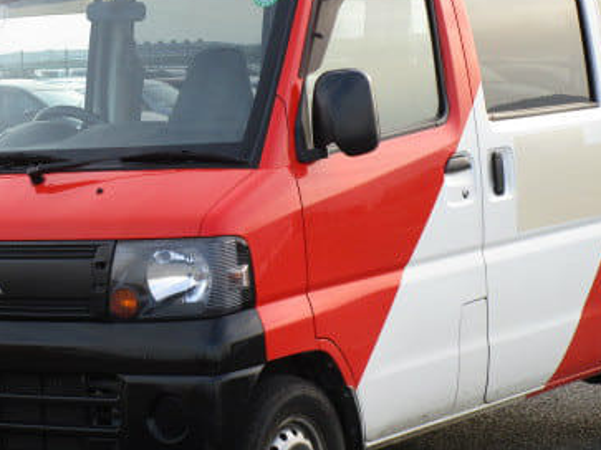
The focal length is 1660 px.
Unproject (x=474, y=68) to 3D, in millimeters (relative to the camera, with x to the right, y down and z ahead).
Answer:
(623, -561, 5966)

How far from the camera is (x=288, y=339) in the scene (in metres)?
4.96

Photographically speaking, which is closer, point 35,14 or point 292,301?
point 292,301

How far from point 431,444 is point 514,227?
1282mm

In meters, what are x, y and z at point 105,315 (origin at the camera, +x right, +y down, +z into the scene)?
(-0.57, 0.26, 4.82)

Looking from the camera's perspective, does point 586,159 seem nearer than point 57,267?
No

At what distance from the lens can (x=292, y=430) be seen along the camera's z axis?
16.7 ft

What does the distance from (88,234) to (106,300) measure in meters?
0.20

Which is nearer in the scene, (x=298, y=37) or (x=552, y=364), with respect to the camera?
(x=298, y=37)

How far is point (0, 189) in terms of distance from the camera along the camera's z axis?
17.0ft

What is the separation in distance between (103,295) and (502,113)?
192 cm

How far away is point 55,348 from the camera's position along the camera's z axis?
190 inches

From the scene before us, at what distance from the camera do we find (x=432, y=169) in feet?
18.5

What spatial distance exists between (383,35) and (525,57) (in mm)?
908

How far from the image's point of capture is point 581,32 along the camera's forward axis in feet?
22.3

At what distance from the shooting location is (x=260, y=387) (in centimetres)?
494

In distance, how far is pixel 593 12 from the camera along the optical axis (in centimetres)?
689

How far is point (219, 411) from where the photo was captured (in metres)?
4.73

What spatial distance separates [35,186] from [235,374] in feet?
3.04

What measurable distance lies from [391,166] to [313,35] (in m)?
0.50

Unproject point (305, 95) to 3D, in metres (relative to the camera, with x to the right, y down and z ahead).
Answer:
(0.02, -0.41, 5.23)
